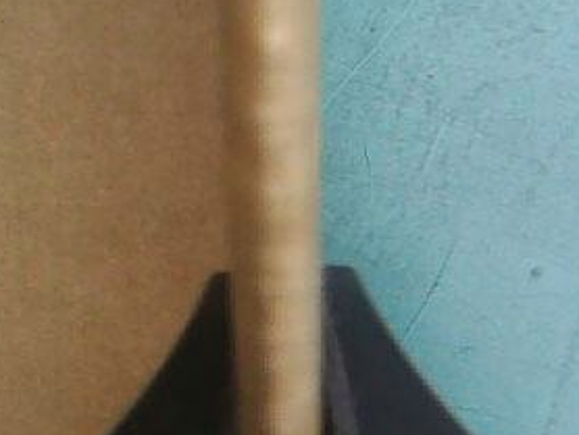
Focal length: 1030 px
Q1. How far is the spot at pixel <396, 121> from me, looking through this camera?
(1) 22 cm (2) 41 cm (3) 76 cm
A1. (2) 41 cm

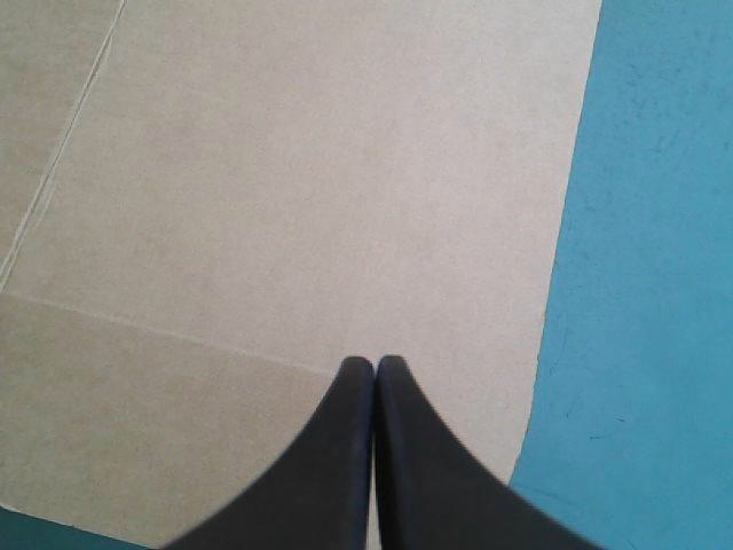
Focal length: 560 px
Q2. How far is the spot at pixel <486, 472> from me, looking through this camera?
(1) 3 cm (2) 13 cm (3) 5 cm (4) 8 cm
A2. (4) 8 cm

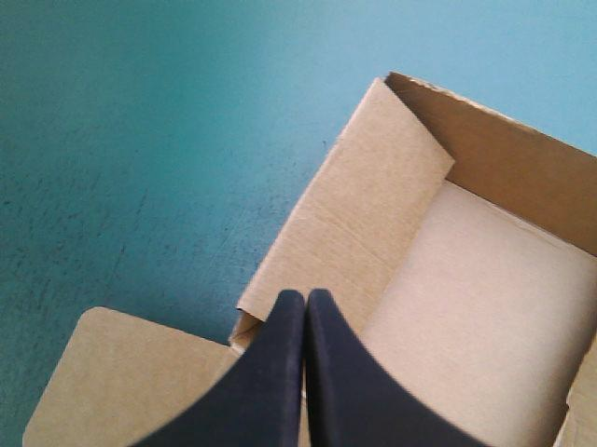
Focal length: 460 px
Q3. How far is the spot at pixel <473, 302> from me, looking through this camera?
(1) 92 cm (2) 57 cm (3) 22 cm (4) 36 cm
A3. (4) 36 cm

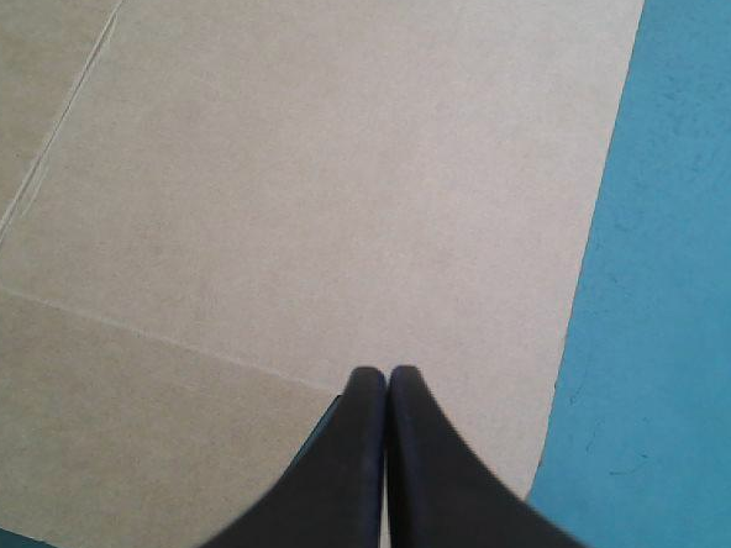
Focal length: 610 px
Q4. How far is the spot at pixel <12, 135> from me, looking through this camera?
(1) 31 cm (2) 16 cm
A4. (1) 31 cm

